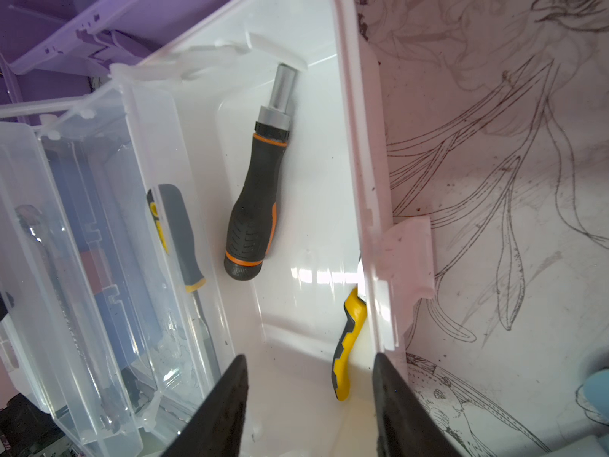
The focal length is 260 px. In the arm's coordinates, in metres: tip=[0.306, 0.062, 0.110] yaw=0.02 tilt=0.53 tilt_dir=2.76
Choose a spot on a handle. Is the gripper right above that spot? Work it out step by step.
Handle: pixel (354, 307)
Where the gripper would land: (380, 265)
Error right in the image ≈ -0.010 m
Error up in the image ≈ -0.024 m
Image right, in the arm's axes = (cos(yaw), sin(yaw)) = (cos(0.02), sin(0.02)) = (1.000, 0.020)
Image up, in the arm's axes = (-sin(yaw), cos(yaw)) = (-0.020, 1.000)
Move = error right · image right + error up · image up = -0.010 · (1.000, 0.020) + (-0.024) · (-0.020, 1.000) = (-0.010, -0.024) m
New position = tip + move = (0.306, 0.062) + (-0.010, -0.024) = (0.296, 0.038) m
Length of the move = √((-0.010)² + (-0.024)²) = 0.026 m
Lined up (within 0.02 m)? 0.026 ≥ 0.02, so no
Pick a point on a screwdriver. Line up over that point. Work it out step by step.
Screwdriver: pixel (253, 218)
Where the gripper would land: (380, 265)
Error right in the image ≈ -0.083 m
Error up in the image ≈ 0.029 m
Image right, in the arm's axes = (cos(yaw), sin(yaw)) = (cos(0.02), sin(0.02)) = (1.000, 0.020)
Image up, in the arm's axes = (-sin(yaw), cos(yaw)) = (-0.020, 1.000)
Move = error right · image right + error up · image up = -0.083 · (1.000, 0.020) + 0.029 · (-0.020, 1.000) = (-0.084, 0.027) m
New position = tip + move = (0.306, 0.062) + (-0.084, 0.027) = (0.222, 0.089) m
Length of the move = √((-0.084)² + 0.027²) = 0.088 m
Lined up already (within 0.02 m)? 0.088 ≥ 0.02, so no
